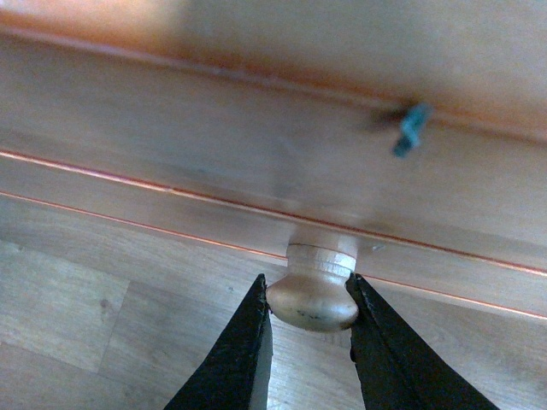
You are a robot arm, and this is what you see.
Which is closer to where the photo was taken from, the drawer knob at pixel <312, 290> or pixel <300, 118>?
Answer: Pixel <300, 118>, I think.
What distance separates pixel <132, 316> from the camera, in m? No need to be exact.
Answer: 0.40 m or so.
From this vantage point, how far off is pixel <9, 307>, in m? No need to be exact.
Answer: Looks like 0.41 m.
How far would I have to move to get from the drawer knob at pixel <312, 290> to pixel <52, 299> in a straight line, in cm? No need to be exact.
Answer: approx 44 cm
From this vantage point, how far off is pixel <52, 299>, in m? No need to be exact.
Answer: Maybe 0.41 m.
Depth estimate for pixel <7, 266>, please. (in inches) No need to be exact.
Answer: Around 17 in.
